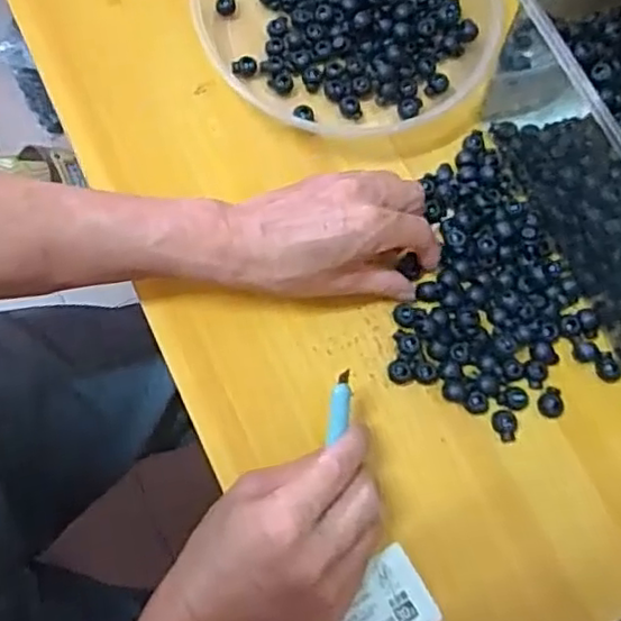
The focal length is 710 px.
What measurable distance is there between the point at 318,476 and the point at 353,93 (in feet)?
0.915

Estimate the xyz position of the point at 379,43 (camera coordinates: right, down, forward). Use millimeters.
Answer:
(51, -204, 527)

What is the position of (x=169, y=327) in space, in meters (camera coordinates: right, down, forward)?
(-0.099, 0.010, 0.487)

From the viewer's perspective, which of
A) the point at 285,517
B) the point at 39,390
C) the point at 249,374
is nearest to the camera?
the point at 285,517

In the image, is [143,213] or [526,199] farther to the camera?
[526,199]

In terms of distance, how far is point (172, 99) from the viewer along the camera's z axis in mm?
522

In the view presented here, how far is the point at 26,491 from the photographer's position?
579 mm

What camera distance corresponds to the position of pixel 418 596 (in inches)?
18.57

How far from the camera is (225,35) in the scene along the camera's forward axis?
1.719 feet

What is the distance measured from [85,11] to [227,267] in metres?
0.262

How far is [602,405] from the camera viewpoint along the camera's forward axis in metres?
0.522

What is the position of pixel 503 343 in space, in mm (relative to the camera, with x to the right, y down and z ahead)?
(123, 18, 494)

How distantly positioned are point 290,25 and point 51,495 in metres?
0.427

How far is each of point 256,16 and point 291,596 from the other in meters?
0.405

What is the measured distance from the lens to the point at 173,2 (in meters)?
0.514

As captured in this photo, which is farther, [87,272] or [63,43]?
[63,43]

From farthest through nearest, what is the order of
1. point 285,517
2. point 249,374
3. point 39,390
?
1. point 39,390
2. point 249,374
3. point 285,517

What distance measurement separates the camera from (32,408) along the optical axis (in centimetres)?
56.6

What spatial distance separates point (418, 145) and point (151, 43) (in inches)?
8.70

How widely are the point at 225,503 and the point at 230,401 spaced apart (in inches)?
3.12

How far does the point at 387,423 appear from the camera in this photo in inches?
19.25

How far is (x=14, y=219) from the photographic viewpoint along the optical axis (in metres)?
0.378

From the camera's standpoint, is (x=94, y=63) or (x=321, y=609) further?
(x=94, y=63)
